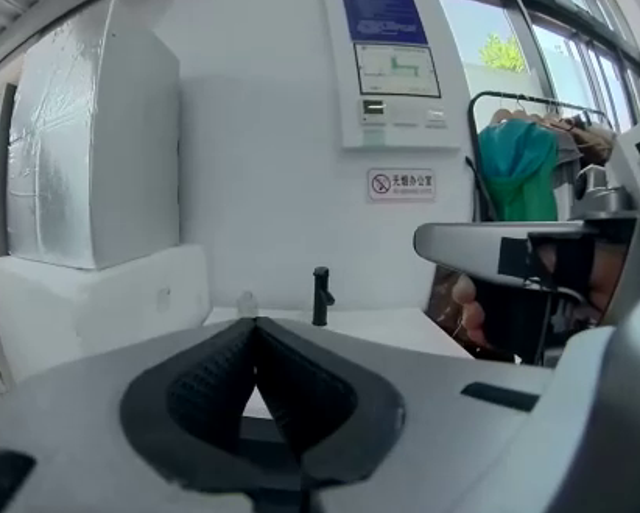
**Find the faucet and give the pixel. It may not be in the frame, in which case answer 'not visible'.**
(323,295)

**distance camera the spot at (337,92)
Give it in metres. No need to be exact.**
0.71

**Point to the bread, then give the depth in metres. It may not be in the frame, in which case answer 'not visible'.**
not visible

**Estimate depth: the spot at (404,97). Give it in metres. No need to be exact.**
0.70

